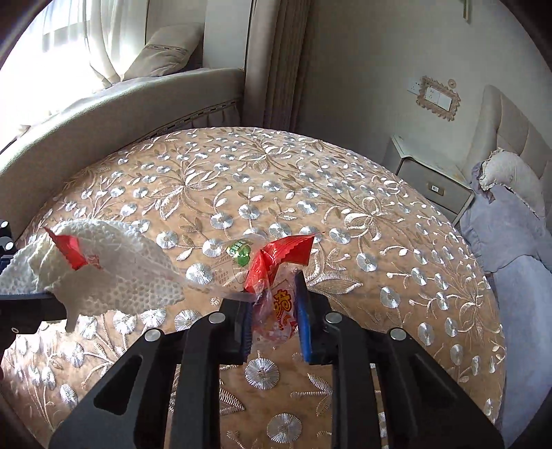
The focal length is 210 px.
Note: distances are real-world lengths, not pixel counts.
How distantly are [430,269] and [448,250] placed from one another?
7.2 cm

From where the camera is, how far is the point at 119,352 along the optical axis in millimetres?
113

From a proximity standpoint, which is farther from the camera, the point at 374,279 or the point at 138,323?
the point at 374,279

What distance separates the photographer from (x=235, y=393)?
0.372 feet

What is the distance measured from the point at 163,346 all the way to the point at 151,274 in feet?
0.139

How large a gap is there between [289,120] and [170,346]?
1101mm

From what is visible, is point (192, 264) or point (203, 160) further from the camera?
point (203, 160)

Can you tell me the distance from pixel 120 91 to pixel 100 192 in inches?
13.93

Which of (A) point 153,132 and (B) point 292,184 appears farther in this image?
(A) point 153,132

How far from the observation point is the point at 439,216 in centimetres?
29.9

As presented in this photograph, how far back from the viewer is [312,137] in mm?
1237

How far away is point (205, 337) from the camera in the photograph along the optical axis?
65 mm

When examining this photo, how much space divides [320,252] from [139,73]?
3.548 feet

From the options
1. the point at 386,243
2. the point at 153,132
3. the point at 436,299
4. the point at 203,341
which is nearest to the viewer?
the point at 203,341

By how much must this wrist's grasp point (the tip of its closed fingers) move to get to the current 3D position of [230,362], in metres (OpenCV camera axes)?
(-0.018, 0.013, -0.064)

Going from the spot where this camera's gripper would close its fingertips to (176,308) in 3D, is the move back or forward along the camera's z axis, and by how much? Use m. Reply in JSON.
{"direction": "forward", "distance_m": 0.024}

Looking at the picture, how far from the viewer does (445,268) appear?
8.39 inches

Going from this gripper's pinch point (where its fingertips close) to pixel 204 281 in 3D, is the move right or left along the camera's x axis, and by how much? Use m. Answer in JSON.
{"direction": "left", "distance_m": 0.064}

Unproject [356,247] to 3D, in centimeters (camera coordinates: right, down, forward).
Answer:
(9.0, 2.2, 22.6)

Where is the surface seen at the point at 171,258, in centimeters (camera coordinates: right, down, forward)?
(-10.1, 3.0, 18.7)

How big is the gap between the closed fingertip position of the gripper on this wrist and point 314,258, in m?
0.087

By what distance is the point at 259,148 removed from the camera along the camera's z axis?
37.1 centimetres

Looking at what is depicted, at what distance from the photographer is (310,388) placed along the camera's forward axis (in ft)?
0.396

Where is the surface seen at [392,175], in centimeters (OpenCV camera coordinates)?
(23.7, -10.6, 37.5)

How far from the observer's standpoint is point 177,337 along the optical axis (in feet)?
0.229

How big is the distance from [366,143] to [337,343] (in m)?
1.324

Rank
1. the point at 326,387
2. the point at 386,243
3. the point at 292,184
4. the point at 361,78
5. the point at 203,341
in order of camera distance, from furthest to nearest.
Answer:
1. the point at 361,78
2. the point at 292,184
3. the point at 386,243
4. the point at 326,387
5. the point at 203,341
